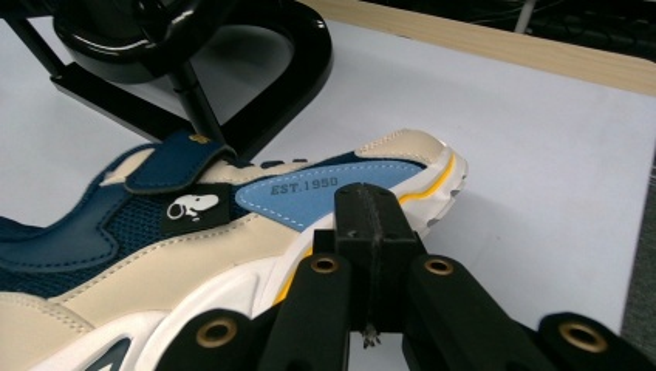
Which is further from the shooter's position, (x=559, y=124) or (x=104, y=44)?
(x=559, y=124)

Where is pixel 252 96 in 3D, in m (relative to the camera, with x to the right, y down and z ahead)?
(-0.069, -0.082, 0.310)

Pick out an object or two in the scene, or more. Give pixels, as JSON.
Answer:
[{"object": "shoe", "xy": [232, 224]}]

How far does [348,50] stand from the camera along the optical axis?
34.4 cm

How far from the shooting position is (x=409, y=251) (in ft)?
0.26

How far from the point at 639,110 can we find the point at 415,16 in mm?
261

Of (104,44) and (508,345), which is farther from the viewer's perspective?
(104,44)

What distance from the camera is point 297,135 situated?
275 millimetres

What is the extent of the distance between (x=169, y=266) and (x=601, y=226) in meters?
0.24

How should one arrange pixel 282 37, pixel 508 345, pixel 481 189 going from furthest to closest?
pixel 282 37 → pixel 481 189 → pixel 508 345

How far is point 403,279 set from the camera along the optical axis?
0.08 m

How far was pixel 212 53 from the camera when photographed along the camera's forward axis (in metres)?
0.36

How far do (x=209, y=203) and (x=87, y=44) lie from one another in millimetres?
118

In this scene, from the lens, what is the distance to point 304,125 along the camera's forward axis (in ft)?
0.92

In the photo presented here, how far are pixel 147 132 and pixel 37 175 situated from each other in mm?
98

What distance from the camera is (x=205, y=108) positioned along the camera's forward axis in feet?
0.70

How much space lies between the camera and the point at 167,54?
6.91 inches

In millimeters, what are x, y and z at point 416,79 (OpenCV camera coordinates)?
(81, -95, 303)
